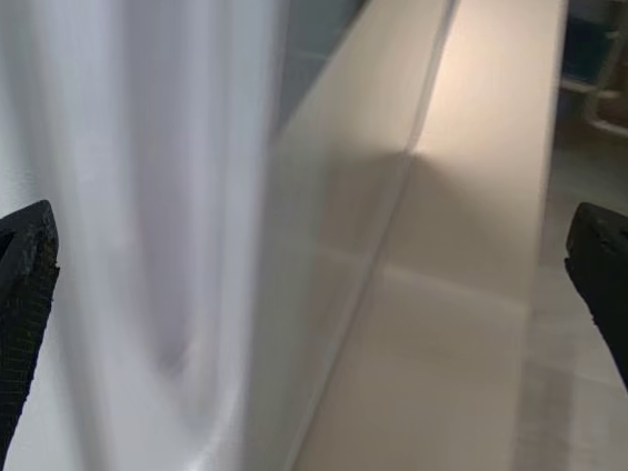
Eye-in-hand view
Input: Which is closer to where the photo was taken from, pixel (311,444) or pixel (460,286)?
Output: pixel (311,444)
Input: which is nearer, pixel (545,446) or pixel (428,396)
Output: pixel (428,396)
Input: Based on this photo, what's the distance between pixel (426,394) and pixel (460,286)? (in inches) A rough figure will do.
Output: 4
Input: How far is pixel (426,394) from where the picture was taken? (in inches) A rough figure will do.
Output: 16
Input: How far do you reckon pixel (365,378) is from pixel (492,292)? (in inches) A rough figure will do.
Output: 5
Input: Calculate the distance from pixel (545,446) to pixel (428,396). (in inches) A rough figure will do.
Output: 46
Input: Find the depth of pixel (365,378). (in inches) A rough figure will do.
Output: 16
